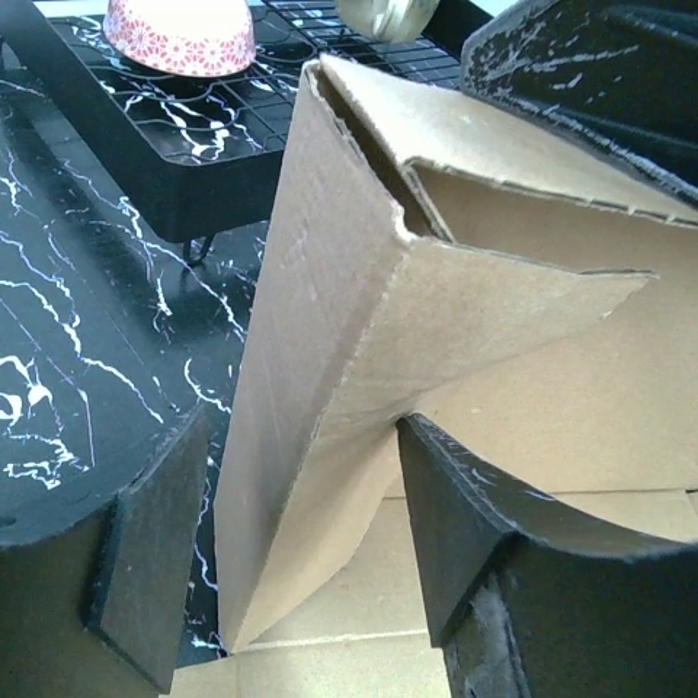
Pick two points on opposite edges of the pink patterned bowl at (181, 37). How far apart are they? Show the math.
True size ≈ 10.6 cm
Opposite edges: (108, 38), (253, 38)
Size in the image = 253 − 108 = 145 px
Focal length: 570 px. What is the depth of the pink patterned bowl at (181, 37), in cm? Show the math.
Distance from the camera = focal length × true size ÷ size in the image = 570 × 10.6 ÷ 145 = 41.7 cm
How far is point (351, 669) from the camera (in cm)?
21.4
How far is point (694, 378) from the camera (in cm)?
20.3
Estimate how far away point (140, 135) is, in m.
0.275
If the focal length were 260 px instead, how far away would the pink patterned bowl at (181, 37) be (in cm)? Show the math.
Distance from the camera = focal length × true size ÷ size in the image = 260 × 10.6 ÷ 145 = 19.0 cm
